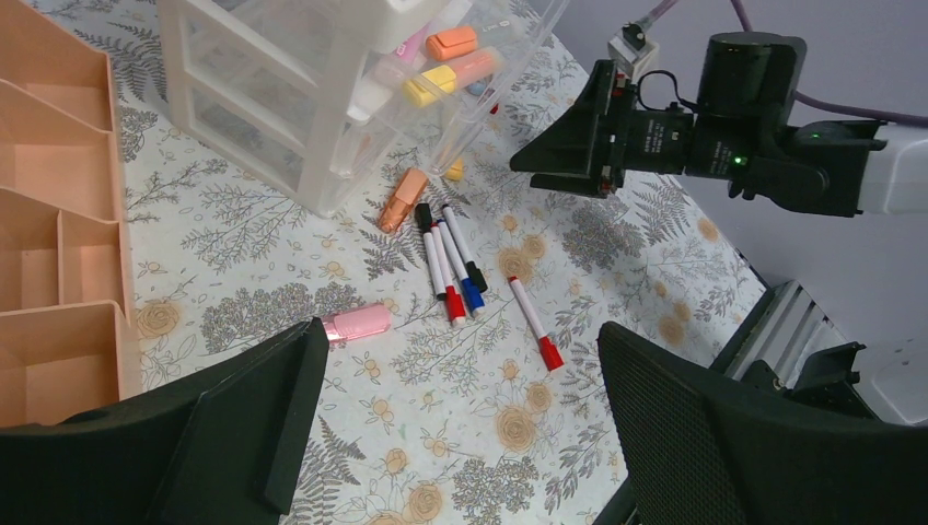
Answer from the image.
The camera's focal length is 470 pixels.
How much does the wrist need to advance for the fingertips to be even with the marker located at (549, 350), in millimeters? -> 160 mm
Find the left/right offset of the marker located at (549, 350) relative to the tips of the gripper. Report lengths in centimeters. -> right: 9 cm
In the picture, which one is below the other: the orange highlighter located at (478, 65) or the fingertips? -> the fingertips
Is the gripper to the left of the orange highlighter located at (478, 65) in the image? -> yep
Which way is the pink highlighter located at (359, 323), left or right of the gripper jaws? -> left
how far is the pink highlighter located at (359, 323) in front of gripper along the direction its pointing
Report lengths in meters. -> 0.14 m
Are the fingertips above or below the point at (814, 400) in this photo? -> above
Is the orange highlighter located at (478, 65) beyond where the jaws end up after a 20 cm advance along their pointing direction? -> yep
